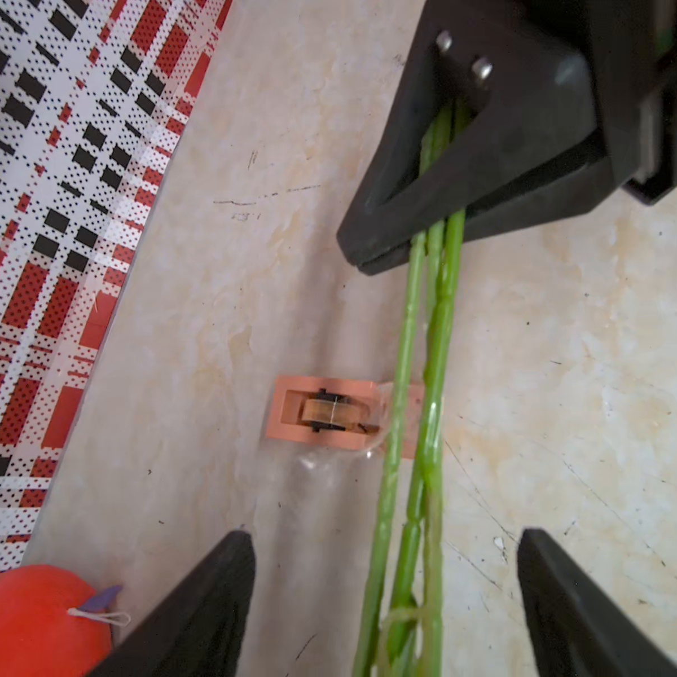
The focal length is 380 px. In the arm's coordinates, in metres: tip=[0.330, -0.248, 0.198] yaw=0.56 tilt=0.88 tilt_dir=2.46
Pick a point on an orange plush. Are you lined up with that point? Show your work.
Orange plush: at (18, 633)
Where the gripper would land if it went straight down: (486, 507)
Offset right in the picture ≈ -0.318 m
Offset up in the picture ≈ -0.077 m
Picture right, in the arm's axes = (cos(yaw), sin(yaw)) = (cos(0.56), sin(0.56)) = (0.847, 0.531)
Picture up, in the arm's axes = (-sin(yaw), cos(yaw)) = (-0.531, 0.847)
Move = offset right × picture right + offset up × picture up = -0.318 × (0.847, 0.531) + (-0.077) × (-0.531, 0.847) = (-0.228, -0.234) m
Target = tip + move = (0.330, -0.248) + (-0.228, -0.234) = (0.102, -0.482) m
Length of the move = √((-0.228)² + (-0.234)²) = 0.327 m
Lined up (within 0.02 m)? 0.327 ≥ 0.02, so no
